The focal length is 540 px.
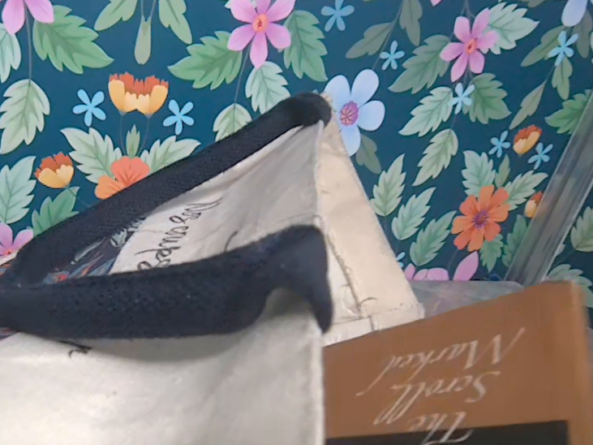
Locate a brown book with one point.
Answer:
[460,368]

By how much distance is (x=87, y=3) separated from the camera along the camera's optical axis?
1.625 feet

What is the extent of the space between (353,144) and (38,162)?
0.354m

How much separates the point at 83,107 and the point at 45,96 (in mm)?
37

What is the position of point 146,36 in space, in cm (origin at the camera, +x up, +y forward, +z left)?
(16.6, 53.0, 14.7)

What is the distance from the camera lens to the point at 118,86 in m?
0.530

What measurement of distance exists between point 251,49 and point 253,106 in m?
0.052

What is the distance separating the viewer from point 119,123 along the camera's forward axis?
542 millimetres

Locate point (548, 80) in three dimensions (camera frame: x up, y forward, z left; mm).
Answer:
(148, 765, -281)

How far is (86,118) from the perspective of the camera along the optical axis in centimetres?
52.4

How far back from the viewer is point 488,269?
0.842m

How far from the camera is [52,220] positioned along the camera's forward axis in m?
0.533

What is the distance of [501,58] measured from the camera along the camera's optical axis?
0.724 metres

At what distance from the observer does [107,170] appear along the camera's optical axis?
54.9cm

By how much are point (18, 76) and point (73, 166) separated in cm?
9.4
